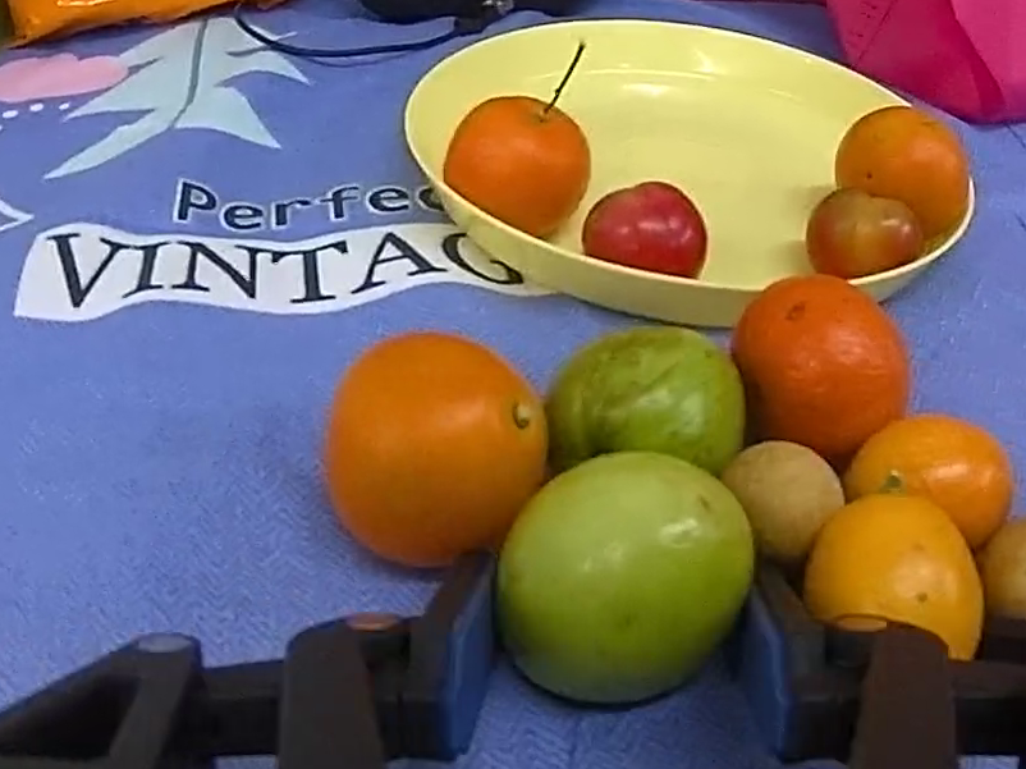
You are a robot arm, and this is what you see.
Q1. hey which is further back, the green fruit @ [632, 554] or the orange @ [434, 438]
A1. orange

Q2. Measure the width of the green fruit @ [632, 554] from the image. (Unit: cm)
A2. 3.5

Q3. would the orange @ [434, 438] be more than 1.8 cm across
Reply YES or NO.
A3. YES

